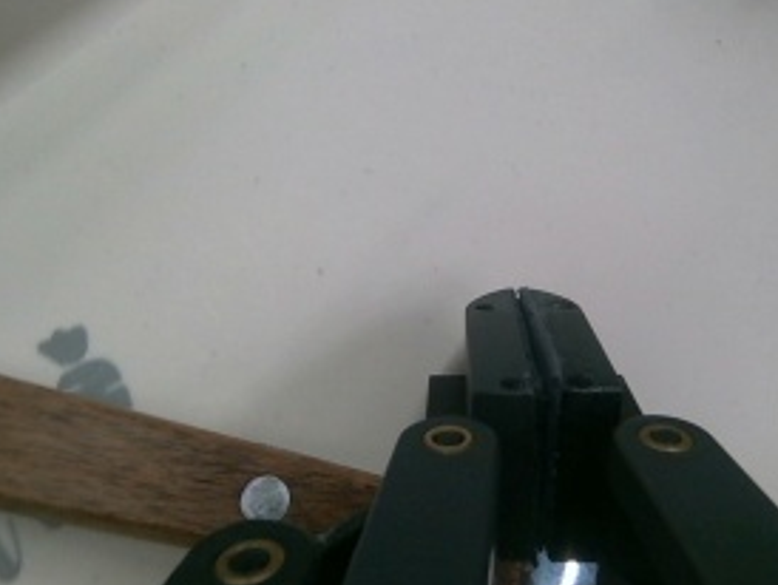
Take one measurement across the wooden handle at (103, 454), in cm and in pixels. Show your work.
Physical span: about 1.6 cm
Endpoints: (86, 522), (115, 410)
Apparent span = sqrt((115 - 86)^2 + (522 - 410)^2) = 116 px
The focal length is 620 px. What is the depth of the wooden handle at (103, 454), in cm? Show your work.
Distance from the camera = focal length * physical span / apparent span = 620 * 1.6 / 116 = 8.6 cm
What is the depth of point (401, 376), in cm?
10.8
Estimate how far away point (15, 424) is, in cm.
8.3
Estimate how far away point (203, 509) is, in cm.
8.1
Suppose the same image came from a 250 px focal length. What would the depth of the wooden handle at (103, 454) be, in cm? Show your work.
Distance from the camera = focal length * physical span / apparent span = 250 * 1.6 / 116 = 3.4 cm
